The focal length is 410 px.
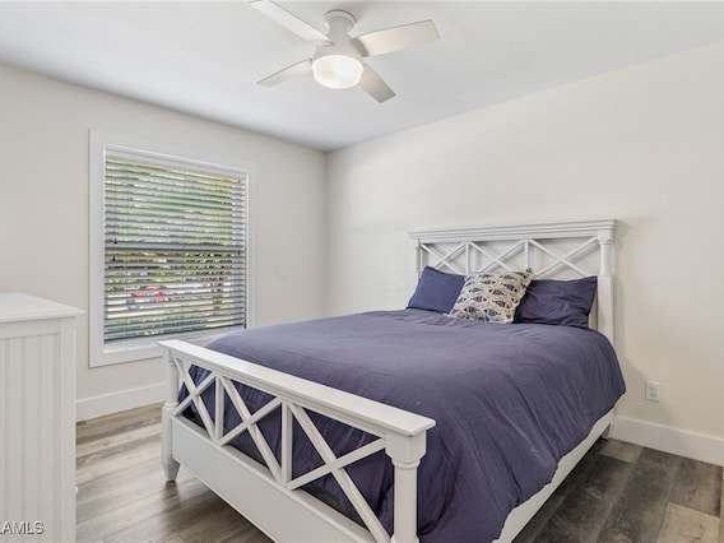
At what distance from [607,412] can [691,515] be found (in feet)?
1.86

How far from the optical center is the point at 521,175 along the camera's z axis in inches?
121

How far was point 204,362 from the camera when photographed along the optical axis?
1773 millimetres

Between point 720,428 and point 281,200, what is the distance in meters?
3.77

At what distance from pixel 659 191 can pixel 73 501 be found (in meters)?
3.29

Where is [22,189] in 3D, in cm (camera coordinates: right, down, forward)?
(-222, -54, 265)

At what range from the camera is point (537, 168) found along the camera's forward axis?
9.80 feet

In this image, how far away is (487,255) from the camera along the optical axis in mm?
3194

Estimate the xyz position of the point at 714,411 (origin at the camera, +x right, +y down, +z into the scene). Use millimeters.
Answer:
(2000, 792, 2296)

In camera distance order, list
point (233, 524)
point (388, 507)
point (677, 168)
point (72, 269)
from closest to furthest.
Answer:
point (388, 507) < point (233, 524) < point (677, 168) < point (72, 269)

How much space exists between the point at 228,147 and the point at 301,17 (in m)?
1.88

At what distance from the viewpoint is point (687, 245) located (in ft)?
7.77

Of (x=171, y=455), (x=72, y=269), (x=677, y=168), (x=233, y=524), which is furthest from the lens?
(x=72, y=269)

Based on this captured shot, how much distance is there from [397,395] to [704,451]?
221cm

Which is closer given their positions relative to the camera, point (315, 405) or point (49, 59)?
point (315, 405)

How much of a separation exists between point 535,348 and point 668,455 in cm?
138

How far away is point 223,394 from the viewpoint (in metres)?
1.79

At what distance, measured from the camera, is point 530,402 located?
1.48m

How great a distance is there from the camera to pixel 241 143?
3799 mm

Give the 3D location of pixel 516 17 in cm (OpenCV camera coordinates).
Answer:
(78, -129, 205)

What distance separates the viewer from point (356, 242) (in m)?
4.29

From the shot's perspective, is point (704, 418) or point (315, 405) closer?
point (315, 405)

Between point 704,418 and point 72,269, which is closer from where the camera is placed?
point 704,418
